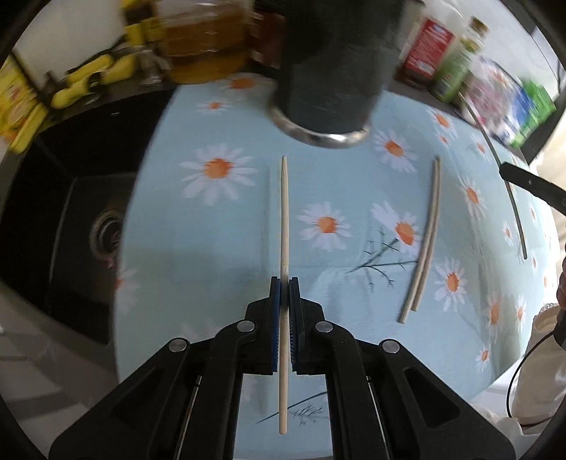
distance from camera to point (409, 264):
6 inches
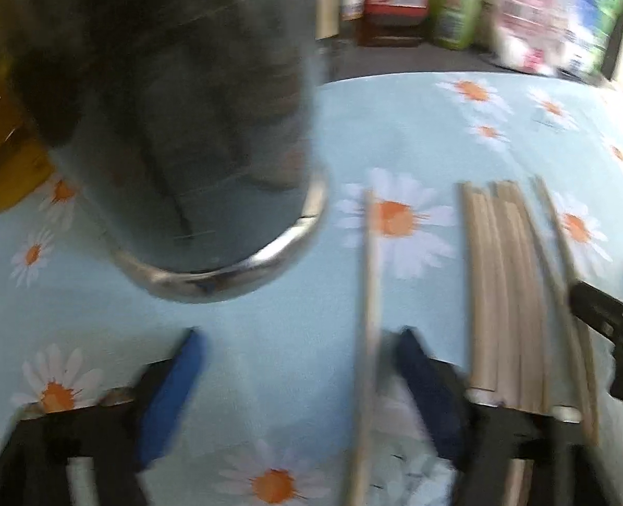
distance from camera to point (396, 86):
8 inches
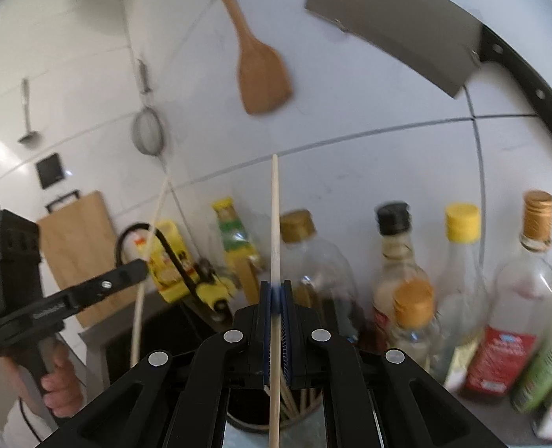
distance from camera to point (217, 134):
16 inches
